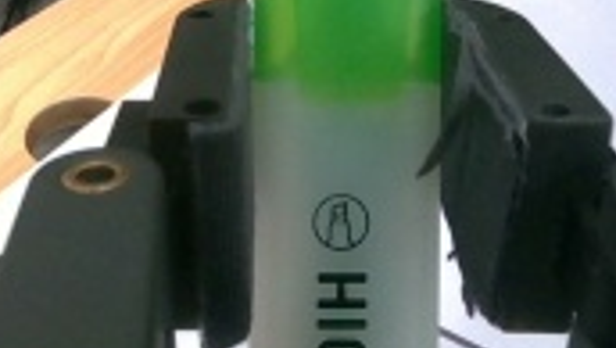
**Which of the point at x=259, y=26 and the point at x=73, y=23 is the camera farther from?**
The point at x=73, y=23

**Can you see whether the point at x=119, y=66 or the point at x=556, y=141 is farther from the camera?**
The point at x=119, y=66

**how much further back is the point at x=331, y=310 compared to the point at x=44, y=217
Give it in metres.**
Around 0.03 m

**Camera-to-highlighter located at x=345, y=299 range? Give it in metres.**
Around 0.10 m

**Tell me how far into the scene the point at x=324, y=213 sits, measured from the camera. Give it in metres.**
Around 0.10 m

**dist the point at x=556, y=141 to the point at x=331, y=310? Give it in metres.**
Around 0.04 m

